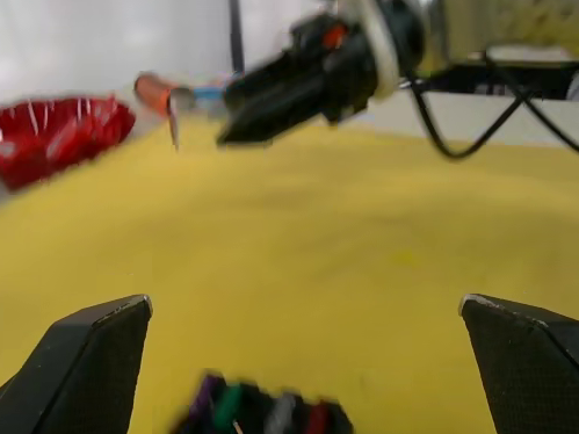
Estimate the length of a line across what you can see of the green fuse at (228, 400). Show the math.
True size ≈ 1.8 cm
Edge pixels: (219, 429), (234, 385)
Size in the image = √((234 - 219)² + (429 - 385)²) = 46 px
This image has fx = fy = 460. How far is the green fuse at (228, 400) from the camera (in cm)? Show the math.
Distance from the camera = focal length · true size / size in the image = 460 · 1.8 / 46 = 18.0 cm
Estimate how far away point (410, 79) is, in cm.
27.9
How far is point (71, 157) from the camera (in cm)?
47.6
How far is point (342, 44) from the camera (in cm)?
26.9
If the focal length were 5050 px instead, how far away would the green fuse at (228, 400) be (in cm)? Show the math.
Distance from the camera = focal length · true size / size in the image = 5050 · 1.8 / 46 = 197.6 cm
